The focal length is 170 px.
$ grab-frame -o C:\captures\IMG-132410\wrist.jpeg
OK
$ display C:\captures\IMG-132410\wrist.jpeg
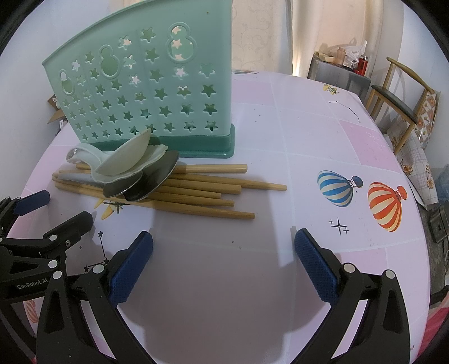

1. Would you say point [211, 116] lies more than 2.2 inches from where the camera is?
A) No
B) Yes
B)
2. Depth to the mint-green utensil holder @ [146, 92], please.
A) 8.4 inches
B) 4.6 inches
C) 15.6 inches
B)
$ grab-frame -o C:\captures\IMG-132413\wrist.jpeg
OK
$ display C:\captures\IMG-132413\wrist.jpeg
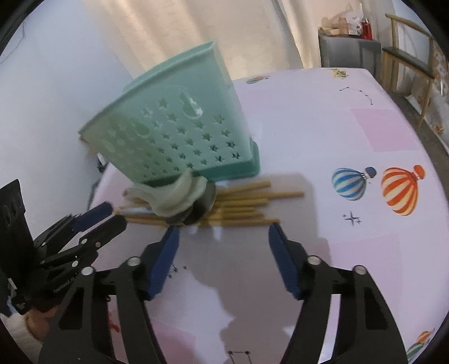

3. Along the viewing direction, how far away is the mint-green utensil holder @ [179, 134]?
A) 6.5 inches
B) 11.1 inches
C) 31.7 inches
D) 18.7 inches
A)
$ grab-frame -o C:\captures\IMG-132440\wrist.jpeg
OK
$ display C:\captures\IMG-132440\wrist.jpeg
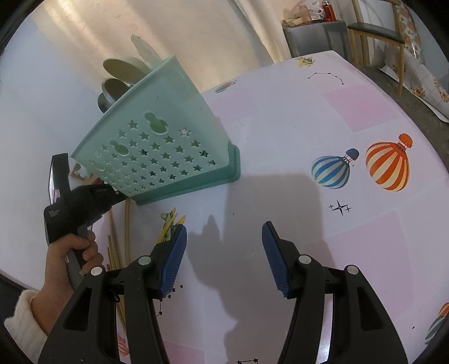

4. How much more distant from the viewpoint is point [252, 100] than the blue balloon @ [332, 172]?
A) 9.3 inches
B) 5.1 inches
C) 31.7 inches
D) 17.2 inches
B)
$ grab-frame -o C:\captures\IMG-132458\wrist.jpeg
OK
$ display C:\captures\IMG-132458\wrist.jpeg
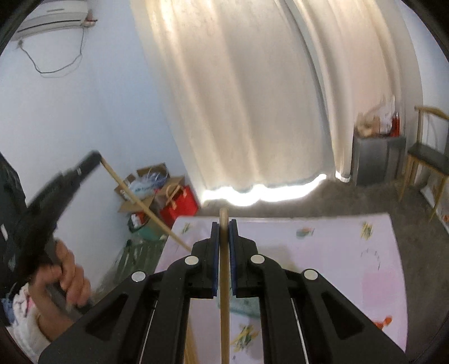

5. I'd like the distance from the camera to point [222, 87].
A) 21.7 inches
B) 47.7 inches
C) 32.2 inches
B)
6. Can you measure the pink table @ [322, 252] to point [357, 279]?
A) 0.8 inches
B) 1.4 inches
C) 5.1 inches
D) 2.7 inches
C)
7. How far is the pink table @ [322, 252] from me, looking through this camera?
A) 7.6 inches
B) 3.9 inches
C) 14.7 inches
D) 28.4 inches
C)
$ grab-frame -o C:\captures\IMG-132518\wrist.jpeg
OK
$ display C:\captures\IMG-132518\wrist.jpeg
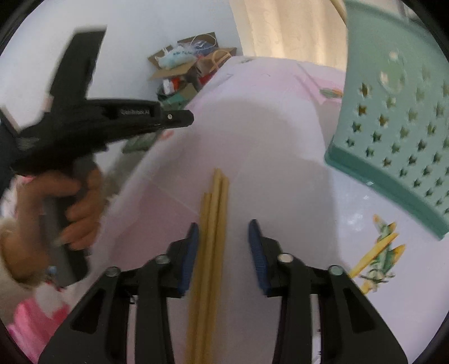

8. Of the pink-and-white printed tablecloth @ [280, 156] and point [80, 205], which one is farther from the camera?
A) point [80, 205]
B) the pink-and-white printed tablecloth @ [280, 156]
B)
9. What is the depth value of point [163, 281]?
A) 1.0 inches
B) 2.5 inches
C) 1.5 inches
B)
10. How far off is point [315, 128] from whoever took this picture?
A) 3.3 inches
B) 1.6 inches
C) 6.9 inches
C)
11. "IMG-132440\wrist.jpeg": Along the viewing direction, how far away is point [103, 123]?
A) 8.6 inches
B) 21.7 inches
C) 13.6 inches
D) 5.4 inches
D)
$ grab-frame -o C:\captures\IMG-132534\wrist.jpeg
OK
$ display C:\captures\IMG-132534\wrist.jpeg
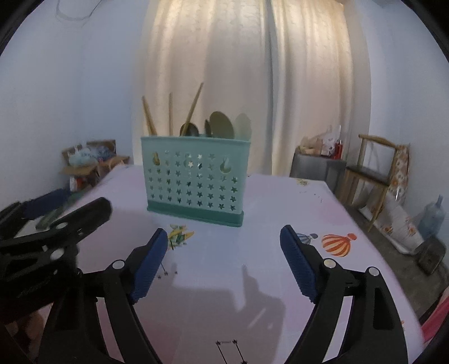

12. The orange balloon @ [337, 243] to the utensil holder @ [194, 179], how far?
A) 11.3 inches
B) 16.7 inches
A)
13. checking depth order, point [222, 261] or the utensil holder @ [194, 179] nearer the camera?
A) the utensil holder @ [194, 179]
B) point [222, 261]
B)
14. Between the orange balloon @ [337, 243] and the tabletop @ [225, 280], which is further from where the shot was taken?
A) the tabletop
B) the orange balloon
B)
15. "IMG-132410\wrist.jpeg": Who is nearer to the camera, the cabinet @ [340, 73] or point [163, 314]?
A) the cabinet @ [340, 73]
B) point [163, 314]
B)
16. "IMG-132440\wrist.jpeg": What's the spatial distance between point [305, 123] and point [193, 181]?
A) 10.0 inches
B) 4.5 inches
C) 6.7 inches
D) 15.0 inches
C)
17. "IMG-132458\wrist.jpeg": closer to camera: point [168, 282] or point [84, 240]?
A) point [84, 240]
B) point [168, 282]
B)
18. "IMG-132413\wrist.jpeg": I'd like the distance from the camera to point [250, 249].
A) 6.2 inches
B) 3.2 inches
A)
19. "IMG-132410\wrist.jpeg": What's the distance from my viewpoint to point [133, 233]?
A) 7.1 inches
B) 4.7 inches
B)
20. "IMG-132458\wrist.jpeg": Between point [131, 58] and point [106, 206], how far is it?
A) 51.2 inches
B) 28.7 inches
A)
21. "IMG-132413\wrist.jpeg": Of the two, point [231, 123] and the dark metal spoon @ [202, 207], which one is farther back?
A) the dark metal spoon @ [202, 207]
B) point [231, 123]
A)
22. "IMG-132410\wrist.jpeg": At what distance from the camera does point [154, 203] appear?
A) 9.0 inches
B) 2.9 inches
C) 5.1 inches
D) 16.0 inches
C)
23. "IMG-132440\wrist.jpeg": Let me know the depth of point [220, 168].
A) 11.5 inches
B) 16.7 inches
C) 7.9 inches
C)
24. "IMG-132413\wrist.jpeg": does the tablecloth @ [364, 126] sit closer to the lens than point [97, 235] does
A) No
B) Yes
A)
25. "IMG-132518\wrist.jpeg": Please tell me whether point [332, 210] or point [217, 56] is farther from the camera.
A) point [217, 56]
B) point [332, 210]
A)
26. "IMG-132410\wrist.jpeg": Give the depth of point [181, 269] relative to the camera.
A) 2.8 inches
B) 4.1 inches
B)
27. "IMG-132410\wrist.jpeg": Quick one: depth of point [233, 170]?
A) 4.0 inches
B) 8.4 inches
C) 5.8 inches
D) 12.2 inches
C)
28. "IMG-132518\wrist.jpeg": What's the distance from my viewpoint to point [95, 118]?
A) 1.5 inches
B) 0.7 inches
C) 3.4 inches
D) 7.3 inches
C)
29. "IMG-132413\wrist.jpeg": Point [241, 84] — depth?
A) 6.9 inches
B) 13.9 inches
B)
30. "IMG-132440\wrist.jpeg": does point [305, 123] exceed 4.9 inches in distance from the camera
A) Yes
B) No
A)
